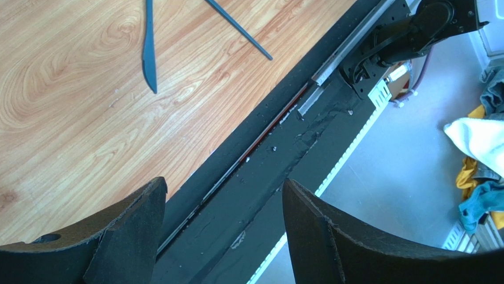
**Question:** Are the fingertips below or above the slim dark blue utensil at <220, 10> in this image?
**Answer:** below

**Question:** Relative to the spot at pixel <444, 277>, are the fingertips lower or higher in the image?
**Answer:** higher

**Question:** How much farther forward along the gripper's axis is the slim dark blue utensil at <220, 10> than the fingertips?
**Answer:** 268mm

